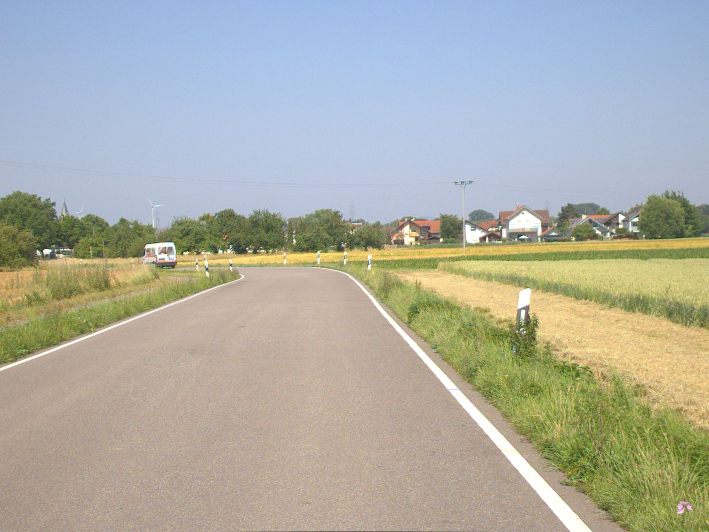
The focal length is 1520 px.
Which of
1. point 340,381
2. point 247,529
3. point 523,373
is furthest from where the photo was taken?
point 340,381

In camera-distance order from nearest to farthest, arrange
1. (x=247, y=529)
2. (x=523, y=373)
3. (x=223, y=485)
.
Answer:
1. (x=247, y=529)
2. (x=223, y=485)
3. (x=523, y=373)

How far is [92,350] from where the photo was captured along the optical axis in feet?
77.0

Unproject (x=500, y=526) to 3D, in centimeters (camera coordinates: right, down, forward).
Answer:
(79, 140, 821)

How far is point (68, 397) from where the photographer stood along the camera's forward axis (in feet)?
50.9

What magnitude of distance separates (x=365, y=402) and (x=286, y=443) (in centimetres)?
327

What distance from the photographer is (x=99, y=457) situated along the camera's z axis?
10852mm

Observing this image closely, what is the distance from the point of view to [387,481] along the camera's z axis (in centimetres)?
980

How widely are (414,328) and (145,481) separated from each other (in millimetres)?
17099

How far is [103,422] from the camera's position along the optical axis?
13043mm

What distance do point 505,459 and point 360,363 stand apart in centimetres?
833

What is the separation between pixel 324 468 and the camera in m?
10.3

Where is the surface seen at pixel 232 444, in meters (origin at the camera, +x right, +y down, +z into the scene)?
(-0.92, 1.33, 11.37)

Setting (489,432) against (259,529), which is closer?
(259,529)

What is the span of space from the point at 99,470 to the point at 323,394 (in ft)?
17.0

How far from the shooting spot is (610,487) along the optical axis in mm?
9242

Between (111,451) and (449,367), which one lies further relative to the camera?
(449,367)

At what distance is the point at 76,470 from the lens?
33.5 ft

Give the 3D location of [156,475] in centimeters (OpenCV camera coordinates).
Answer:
(-129, 135, 991)

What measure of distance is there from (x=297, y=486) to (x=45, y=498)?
154cm

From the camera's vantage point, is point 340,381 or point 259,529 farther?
point 340,381

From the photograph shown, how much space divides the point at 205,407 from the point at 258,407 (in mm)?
486

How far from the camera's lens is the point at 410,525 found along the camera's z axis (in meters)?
8.17
